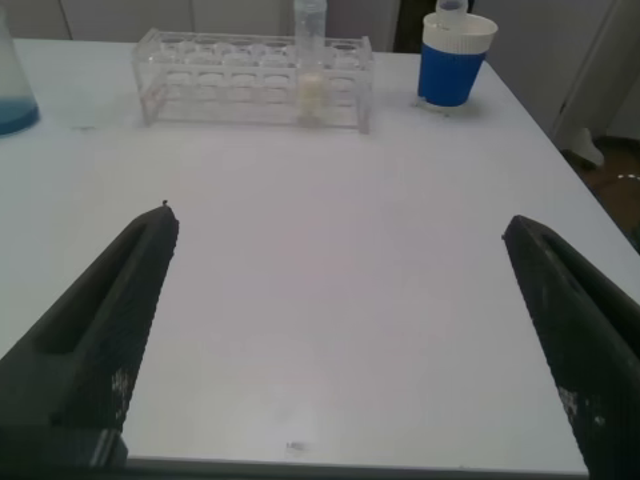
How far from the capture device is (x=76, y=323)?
0.080 meters

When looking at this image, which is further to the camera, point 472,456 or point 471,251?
point 471,251

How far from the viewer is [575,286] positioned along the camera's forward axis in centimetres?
9.4

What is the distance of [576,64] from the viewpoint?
1429 millimetres

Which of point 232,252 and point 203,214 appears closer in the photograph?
point 232,252

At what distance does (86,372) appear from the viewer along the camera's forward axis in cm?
7.1

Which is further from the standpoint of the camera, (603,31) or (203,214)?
(603,31)

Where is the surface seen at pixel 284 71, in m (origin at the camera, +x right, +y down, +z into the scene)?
(-0.037, -0.174, 0.447)

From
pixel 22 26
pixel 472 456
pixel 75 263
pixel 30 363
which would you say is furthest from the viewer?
pixel 22 26

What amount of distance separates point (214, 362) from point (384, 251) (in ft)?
0.488

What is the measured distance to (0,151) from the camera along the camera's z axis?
406 mm

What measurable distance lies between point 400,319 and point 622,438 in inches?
8.06

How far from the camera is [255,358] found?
0.253 meters

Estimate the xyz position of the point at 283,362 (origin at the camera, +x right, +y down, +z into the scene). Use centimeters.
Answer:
(-2.2, 7.2, 25.3)

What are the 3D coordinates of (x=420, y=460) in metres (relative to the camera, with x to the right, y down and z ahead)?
(0.050, 0.110, 0.215)

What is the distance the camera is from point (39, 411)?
0.063 meters

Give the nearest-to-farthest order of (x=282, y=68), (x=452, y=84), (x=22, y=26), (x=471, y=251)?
(x=471, y=251) → (x=282, y=68) → (x=452, y=84) → (x=22, y=26)

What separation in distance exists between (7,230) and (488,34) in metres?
0.487

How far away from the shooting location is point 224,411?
0.229 m

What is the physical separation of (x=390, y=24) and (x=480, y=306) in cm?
106.0

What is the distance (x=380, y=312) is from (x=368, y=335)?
0.068 feet

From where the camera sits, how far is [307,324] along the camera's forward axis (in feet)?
0.898

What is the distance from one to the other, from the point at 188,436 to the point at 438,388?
138 mm
